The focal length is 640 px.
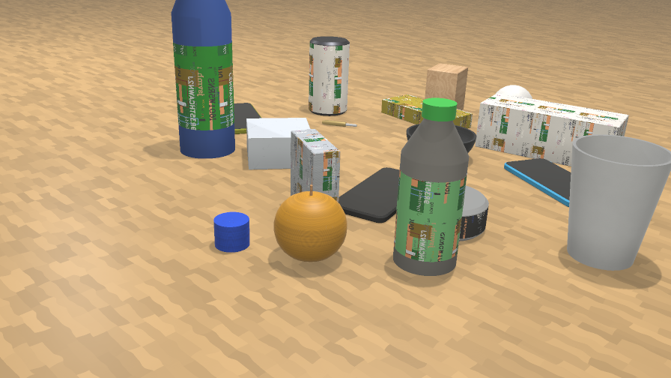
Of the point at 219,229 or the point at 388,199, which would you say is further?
the point at 388,199

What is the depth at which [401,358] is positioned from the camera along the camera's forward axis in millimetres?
477

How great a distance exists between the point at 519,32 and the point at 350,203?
1474mm

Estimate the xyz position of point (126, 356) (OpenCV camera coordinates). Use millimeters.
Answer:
(-154, 123, 469)

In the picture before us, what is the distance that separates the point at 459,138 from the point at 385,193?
0.651 ft

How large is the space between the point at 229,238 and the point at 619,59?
1.356m

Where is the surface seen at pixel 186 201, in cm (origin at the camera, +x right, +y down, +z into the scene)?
(-17.0, 1.4, 72.8)

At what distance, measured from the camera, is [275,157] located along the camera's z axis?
2.702 ft

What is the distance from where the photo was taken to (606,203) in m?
0.581

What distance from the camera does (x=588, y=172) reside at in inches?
22.94

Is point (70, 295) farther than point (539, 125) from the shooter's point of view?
No

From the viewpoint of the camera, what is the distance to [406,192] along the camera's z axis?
57.2 centimetres

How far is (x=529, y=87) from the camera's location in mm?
1305

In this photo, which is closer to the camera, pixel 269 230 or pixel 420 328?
pixel 420 328

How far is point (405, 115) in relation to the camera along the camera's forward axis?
1050 millimetres

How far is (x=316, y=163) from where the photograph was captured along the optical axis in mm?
642

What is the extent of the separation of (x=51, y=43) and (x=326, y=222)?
127.3 cm
